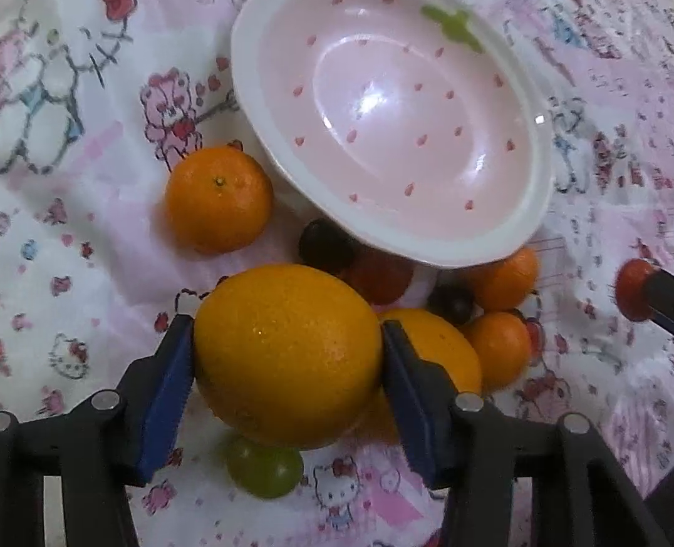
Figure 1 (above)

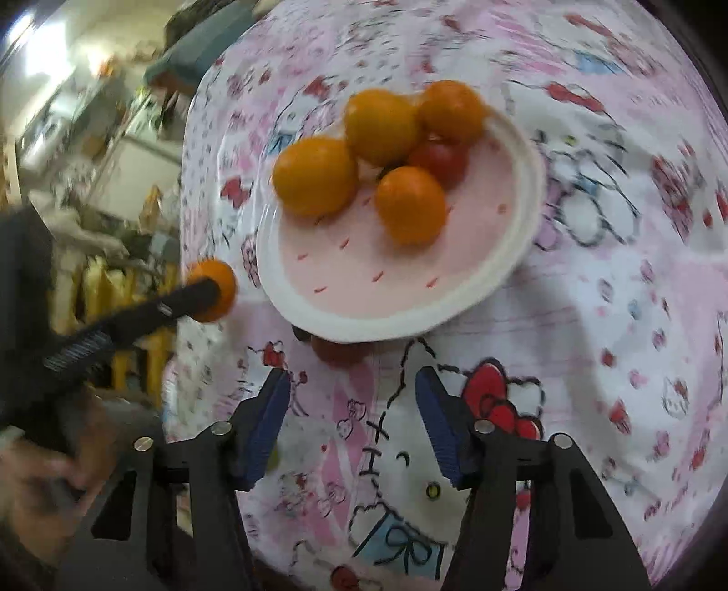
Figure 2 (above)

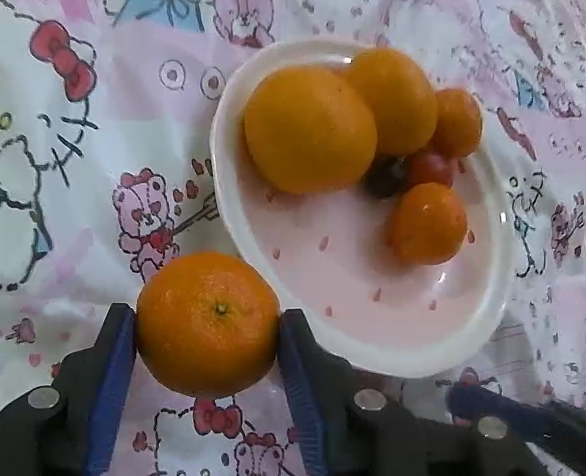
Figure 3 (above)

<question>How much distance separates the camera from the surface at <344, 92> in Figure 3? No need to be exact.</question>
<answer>about 19 centimeters</answer>
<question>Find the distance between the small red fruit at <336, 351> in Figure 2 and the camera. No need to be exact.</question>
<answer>about 18 centimeters</answer>
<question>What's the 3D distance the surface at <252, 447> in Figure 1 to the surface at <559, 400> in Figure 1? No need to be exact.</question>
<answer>about 19 centimeters</answer>
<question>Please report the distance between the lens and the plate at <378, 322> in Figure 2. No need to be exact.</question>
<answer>about 14 centimeters</answer>
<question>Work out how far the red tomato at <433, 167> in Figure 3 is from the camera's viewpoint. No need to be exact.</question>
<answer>about 24 centimeters</answer>
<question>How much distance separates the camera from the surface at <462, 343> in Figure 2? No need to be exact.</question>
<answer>about 14 centimeters</answer>
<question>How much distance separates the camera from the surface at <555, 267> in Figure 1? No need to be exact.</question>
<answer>about 22 centimeters</answer>
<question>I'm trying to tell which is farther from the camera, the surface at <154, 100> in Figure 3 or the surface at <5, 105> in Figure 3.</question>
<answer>the surface at <154, 100> in Figure 3</answer>
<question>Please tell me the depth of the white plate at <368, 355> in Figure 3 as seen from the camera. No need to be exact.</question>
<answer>about 18 centimeters</answer>
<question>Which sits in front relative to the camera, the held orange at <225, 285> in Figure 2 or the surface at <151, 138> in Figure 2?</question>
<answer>the held orange at <225, 285> in Figure 2</answer>
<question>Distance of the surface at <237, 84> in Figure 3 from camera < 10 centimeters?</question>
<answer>no</answer>
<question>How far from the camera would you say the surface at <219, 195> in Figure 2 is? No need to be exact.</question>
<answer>about 27 centimeters</answer>
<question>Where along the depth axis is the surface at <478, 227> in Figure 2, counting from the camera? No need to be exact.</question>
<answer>about 14 centimeters</answer>
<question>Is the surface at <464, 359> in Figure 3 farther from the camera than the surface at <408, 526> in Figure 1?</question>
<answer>yes</answer>
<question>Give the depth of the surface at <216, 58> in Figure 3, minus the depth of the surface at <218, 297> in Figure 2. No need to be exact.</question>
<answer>5 centimeters</answer>
